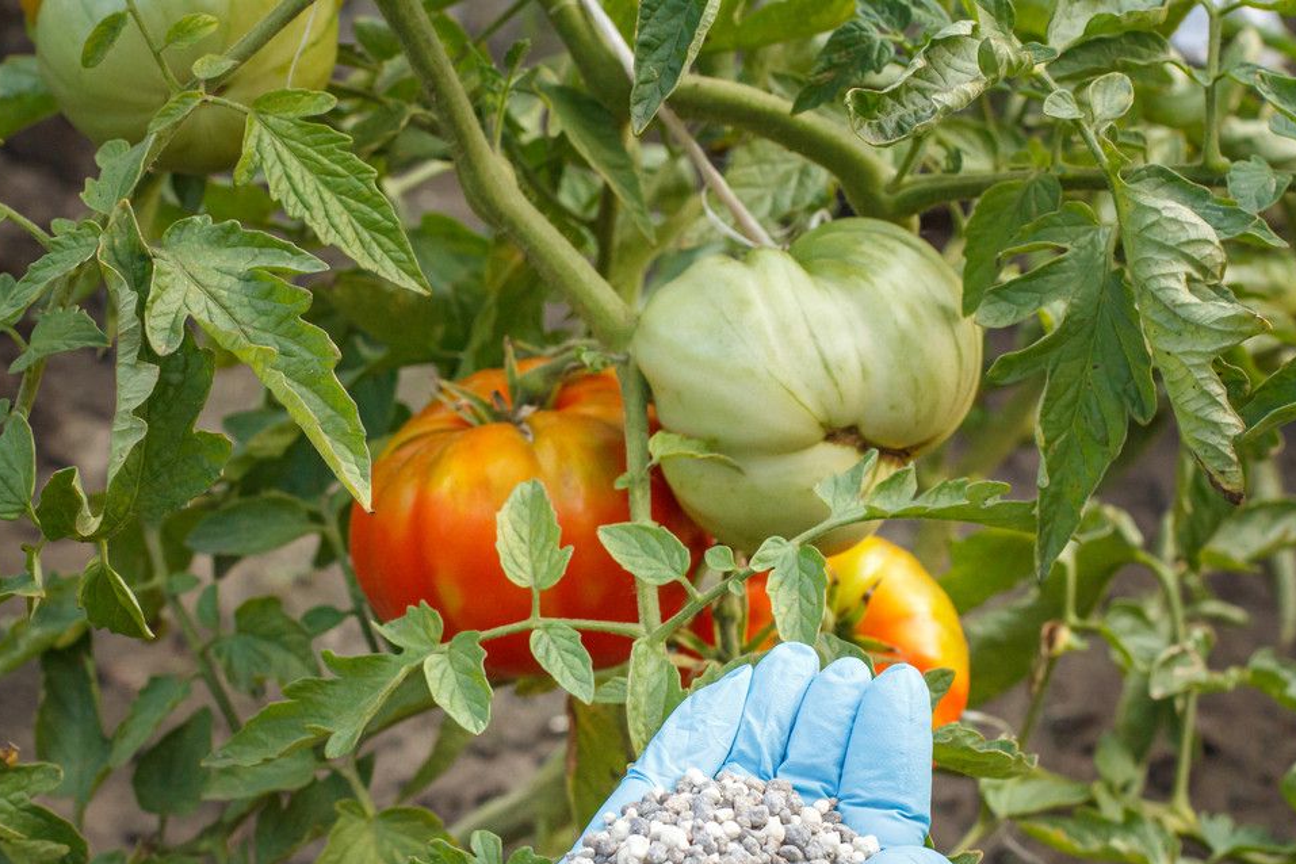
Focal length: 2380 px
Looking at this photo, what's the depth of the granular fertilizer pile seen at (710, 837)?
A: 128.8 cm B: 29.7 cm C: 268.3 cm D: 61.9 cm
D
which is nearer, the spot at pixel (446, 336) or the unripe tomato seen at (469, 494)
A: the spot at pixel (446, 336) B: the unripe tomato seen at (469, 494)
B
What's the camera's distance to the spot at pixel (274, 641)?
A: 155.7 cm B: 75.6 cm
B
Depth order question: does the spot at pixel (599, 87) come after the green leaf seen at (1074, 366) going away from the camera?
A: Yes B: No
A
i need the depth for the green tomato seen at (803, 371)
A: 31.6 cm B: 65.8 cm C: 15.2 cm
B
